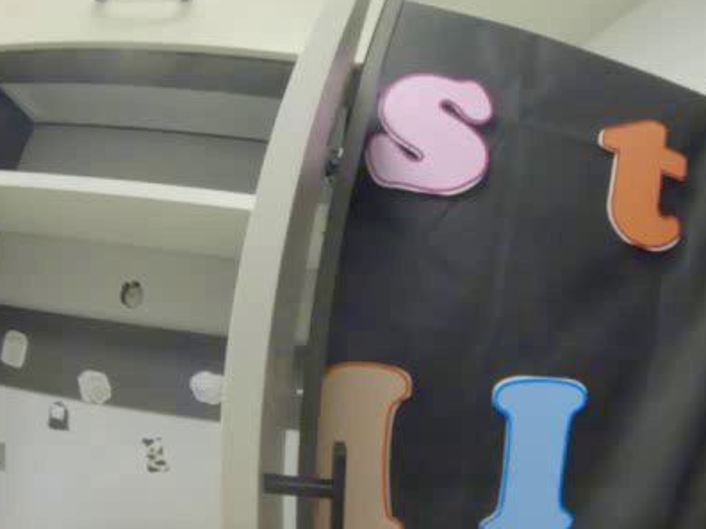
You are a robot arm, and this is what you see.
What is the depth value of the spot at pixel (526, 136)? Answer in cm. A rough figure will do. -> 93
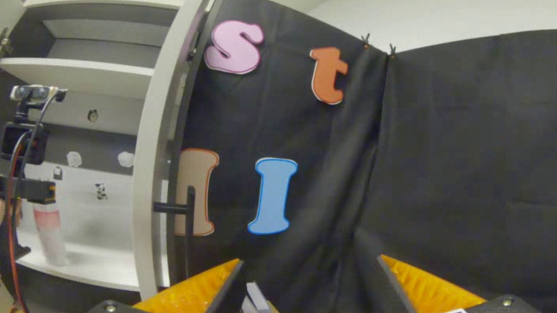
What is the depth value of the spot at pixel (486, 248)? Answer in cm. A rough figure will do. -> 58
